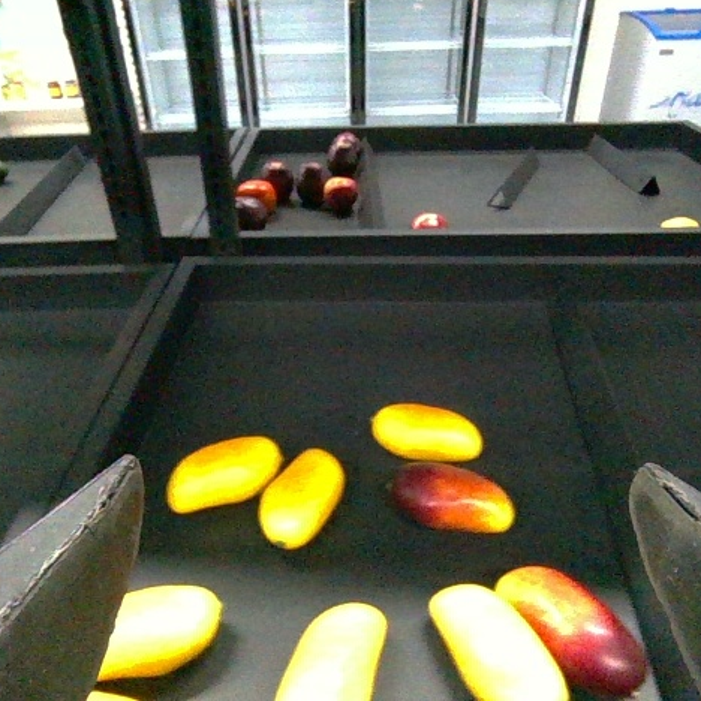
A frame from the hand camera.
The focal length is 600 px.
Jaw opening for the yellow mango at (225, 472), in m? 0.066 m
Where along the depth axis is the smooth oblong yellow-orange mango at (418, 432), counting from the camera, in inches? 25.2 in
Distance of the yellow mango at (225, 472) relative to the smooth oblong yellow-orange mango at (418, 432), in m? 0.206 m
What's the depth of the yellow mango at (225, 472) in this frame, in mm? 593 mm
